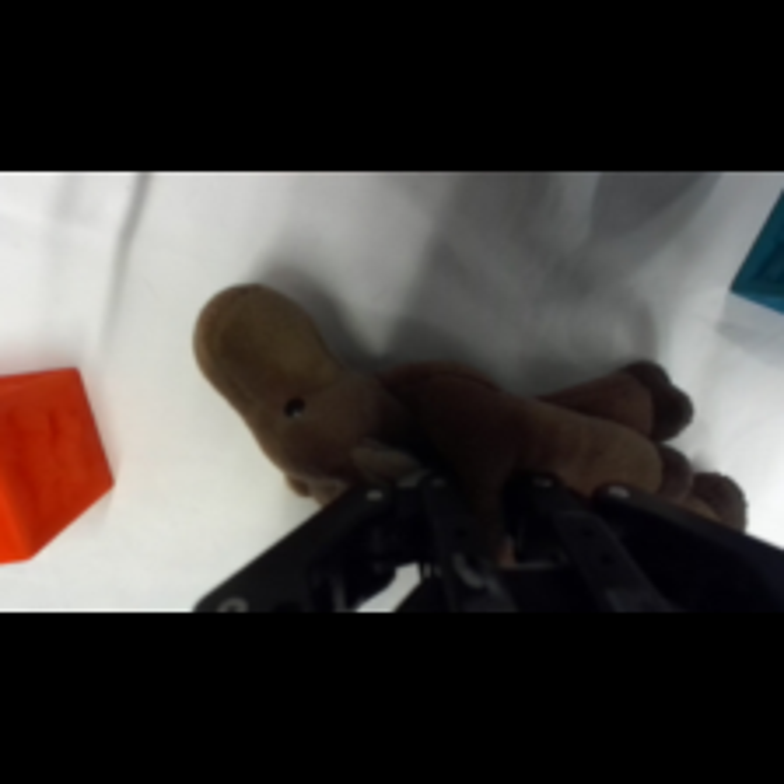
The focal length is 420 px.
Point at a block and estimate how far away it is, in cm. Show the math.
Location: (54, 460)
Endpoints: (55, 537), (56, 372)
Size in pixels = sqrt((56 - 55)^2 + (537 - 372)^2) = 165 px
Real size: about 6.4 cm
Depth = focal length * real size / size in pixels = 420 * 6.4 / 165 = 16.3 cm
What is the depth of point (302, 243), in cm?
16.8
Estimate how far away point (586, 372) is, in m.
0.188
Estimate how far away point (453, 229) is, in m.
0.169
